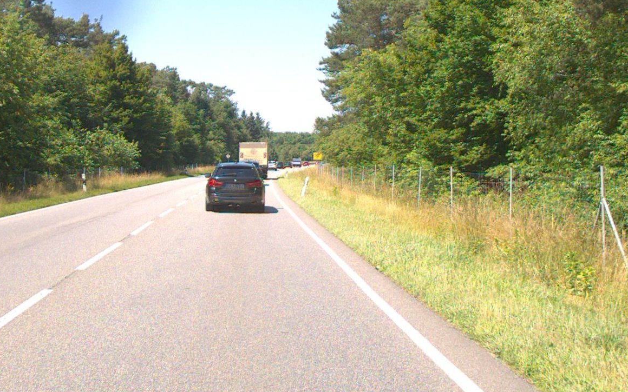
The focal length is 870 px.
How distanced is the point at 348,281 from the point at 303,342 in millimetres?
3872

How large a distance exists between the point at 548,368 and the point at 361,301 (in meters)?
3.51

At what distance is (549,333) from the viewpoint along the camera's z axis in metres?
7.35

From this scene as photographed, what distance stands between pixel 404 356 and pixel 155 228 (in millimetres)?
13389

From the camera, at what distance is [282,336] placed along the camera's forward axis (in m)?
7.85

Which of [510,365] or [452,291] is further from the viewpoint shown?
[452,291]

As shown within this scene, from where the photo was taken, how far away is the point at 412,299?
1007 centimetres

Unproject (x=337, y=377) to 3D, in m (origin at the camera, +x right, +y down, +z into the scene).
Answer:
(0.17, 1.26, 6.46)

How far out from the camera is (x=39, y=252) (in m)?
14.4

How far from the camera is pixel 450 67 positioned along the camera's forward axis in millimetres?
39401

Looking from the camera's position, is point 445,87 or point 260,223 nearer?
point 260,223

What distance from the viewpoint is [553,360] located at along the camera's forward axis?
6.70 m

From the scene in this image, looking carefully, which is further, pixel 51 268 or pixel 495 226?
pixel 495 226

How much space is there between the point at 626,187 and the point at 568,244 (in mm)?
8156

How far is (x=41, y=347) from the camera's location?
7.10 m

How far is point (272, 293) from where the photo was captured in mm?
10247

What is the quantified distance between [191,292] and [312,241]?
7134mm

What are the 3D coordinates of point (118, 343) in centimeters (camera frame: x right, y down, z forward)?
(-166, 120, 737)

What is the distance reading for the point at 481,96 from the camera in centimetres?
3711

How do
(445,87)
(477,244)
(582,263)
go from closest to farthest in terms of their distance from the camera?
1. (582,263)
2. (477,244)
3. (445,87)

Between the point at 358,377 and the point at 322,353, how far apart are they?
0.78m

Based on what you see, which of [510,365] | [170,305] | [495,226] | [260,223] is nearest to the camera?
[510,365]

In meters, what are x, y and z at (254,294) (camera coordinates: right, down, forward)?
(-0.70, 1.10, 10.25)
